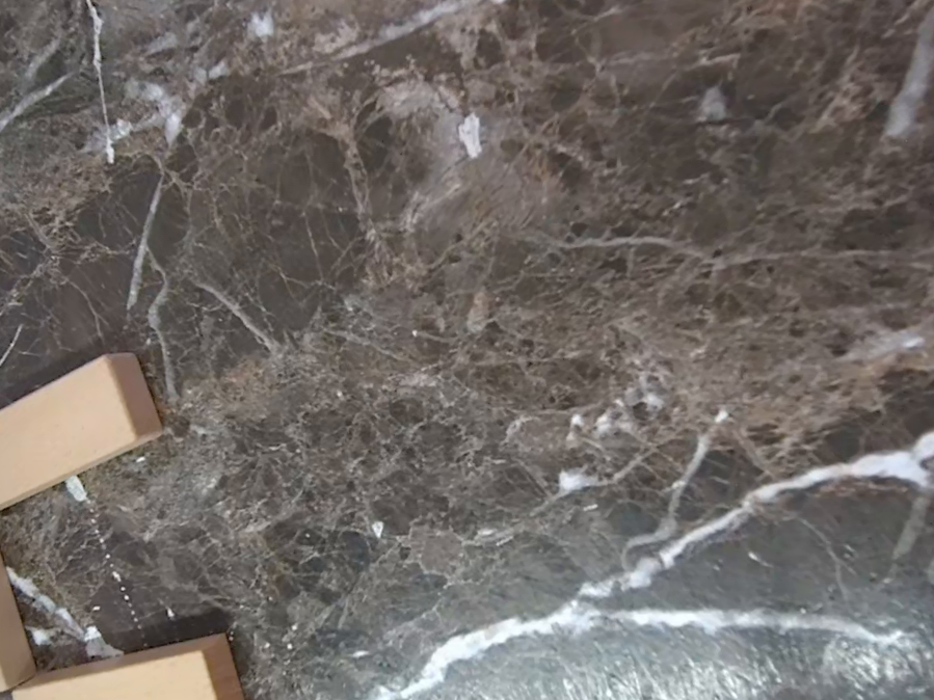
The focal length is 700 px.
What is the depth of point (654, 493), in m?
0.206
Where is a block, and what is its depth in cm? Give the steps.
Position in the image: (89, 414)
Opposite edges: (26, 395), (66, 478)
Size in the image = √((66 − 26)² + (478 − 395)²) = 92 px
Actual size ≈ 3.1 cm
Depth = focal length × actual size ÷ size in the image = 700 × 3.1 ÷ 92 = 23.6 cm
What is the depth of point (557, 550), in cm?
21.6
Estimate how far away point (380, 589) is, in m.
0.234
